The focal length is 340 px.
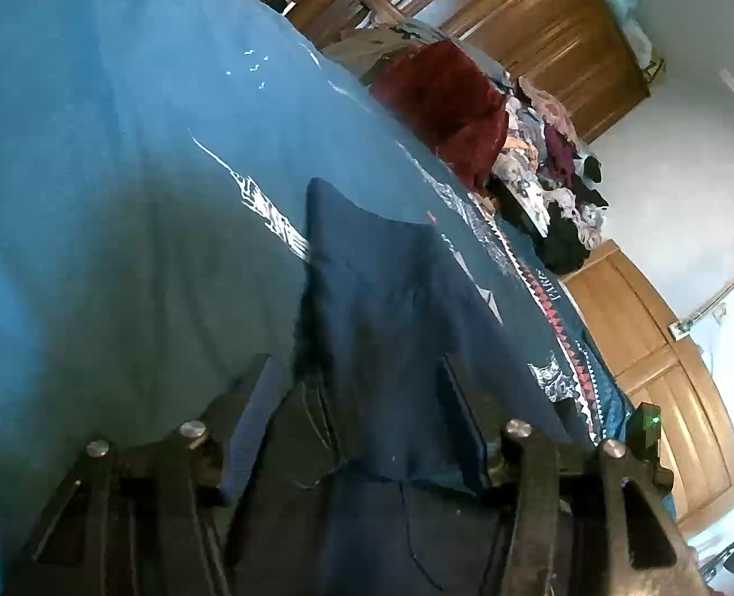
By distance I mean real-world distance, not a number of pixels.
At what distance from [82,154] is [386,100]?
1.255 m

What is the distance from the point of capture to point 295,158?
9.47 inches

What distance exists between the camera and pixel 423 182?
1.978ft

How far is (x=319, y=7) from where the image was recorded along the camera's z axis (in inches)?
45.28

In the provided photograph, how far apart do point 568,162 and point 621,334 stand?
2.862 ft

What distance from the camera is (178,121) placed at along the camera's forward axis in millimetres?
144

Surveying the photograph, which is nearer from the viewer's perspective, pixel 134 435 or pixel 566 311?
pixel 134 435

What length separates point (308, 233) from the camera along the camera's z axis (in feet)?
0.660

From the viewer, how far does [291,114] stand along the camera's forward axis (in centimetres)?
27.9

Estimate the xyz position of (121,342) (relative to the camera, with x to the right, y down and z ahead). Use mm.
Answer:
(-73, 14, 83)

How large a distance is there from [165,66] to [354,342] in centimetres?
20.6

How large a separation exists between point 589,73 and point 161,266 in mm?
2237

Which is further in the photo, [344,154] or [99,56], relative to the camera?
[344,154]

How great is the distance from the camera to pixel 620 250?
1267mm

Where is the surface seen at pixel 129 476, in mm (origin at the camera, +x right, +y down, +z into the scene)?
(-54, 42, 57)

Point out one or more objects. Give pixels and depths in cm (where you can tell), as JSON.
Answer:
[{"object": "bedspread", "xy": [80, 176], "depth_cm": 8.5}, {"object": "shirt", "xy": [387, 288]}, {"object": "red cloth", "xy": [442, 99], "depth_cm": 112.1}]

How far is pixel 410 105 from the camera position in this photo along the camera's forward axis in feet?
3.733

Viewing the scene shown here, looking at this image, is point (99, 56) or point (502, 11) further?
point (502, 11)
